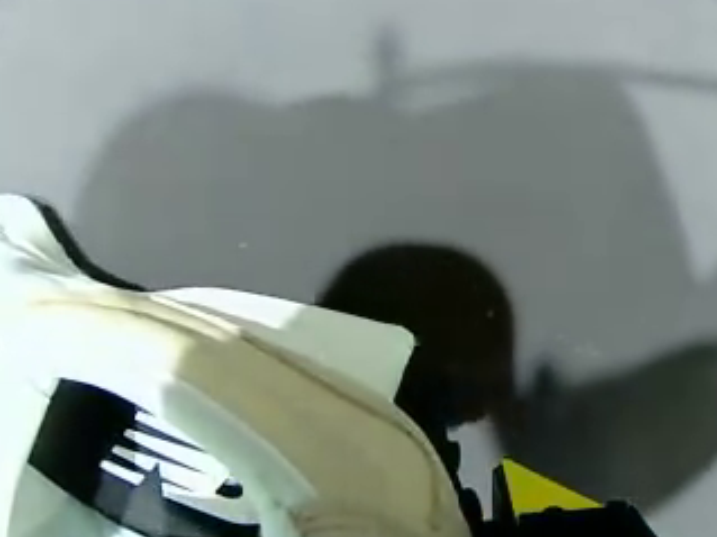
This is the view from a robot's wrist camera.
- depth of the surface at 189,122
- 0.163 m
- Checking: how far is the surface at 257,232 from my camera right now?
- 0.163 m
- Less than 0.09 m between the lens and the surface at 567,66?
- no
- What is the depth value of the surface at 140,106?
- 0.164 m
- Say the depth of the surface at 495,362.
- 0.161 m
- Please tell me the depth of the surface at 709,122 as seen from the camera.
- 0.158 m
